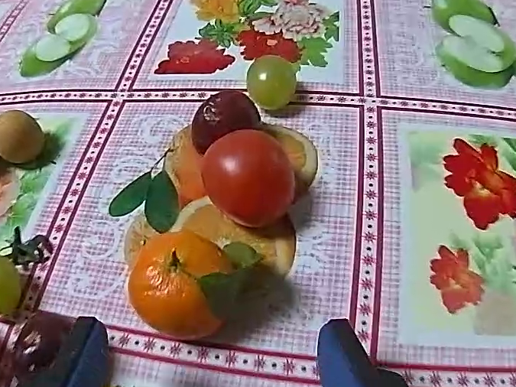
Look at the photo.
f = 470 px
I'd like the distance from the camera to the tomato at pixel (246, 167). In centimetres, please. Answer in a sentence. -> The tomato at pixel (246, 167) has a depth from the camera of 15.8 cm.
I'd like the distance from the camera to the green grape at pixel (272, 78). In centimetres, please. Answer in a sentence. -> The green grape at pixel (272, 78) has a depth from the camera of 19.7 cm.
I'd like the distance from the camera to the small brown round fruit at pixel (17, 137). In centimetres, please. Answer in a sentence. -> The small brown round fruit at pixel (17, 137) has a depth from the camera of 20.4 cm.
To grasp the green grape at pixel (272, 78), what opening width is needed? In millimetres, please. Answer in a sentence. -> The width across the green grape at pixel (272, 78) works out to 22 mm.
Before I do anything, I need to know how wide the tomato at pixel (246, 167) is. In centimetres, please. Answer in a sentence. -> To fit around the tomato at pixel (246, 167), the fingers should spread 3.0 cm.
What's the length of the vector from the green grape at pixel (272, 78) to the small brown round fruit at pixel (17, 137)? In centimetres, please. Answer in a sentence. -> Going straight from the green grape at pixel (272, 78) to the small brown round fruit at pixel (17, 137) covers 11.9 cm.
